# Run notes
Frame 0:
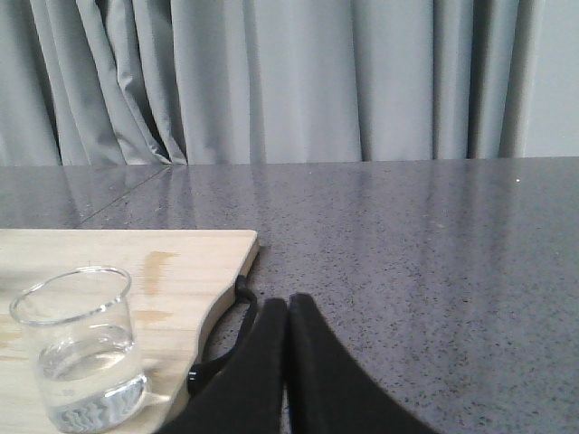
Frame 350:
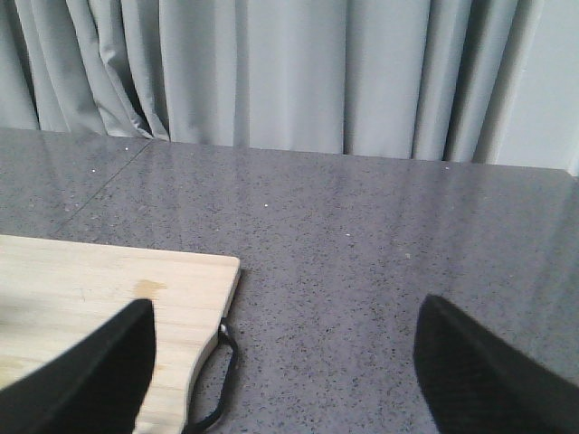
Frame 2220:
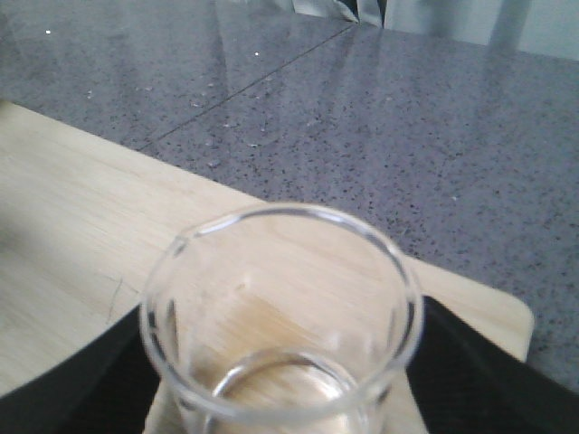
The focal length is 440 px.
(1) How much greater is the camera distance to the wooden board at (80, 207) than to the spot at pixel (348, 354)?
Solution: 0.057m behind.
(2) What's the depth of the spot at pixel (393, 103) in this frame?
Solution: Looks like 0.317m.
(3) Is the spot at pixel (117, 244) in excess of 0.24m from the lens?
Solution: no
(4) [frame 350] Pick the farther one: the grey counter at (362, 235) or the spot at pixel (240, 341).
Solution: The grey counter at (362, 235) is more distant.
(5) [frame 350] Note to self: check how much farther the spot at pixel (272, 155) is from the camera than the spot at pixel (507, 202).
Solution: That's about 0.106m.
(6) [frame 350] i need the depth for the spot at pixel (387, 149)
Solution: The depth is 0.724m.
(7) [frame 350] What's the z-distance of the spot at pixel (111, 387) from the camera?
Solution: Close to 0.086m.
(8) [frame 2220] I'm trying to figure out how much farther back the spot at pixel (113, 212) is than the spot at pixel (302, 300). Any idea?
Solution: Approximately 0.039m.
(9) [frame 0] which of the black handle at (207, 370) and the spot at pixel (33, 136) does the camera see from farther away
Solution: The spot at pixel (33, 136) is further away.
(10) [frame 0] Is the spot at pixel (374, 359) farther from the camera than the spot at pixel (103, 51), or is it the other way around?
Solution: The spot at pixel (103, 51), by depth.
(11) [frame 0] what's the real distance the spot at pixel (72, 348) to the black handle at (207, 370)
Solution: 0.082m
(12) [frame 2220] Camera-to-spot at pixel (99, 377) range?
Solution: It's 0.076m away.
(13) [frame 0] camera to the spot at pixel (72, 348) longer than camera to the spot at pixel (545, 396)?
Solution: no
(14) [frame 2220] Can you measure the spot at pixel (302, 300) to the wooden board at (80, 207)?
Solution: Estimated: 0.108m.
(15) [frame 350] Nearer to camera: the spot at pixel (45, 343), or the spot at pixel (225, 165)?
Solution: The spot at pixel (45, 343) is the nearer one.
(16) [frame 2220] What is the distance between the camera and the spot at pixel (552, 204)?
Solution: Roughly 0.224m.
